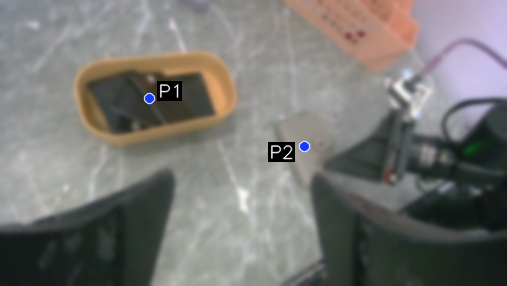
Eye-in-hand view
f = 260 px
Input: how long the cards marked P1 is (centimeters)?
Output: roughly 14.6 cm
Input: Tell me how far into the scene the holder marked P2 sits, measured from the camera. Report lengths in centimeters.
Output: roughly 40.3 cm
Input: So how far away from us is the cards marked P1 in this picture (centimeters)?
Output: roughly 32.5 cm
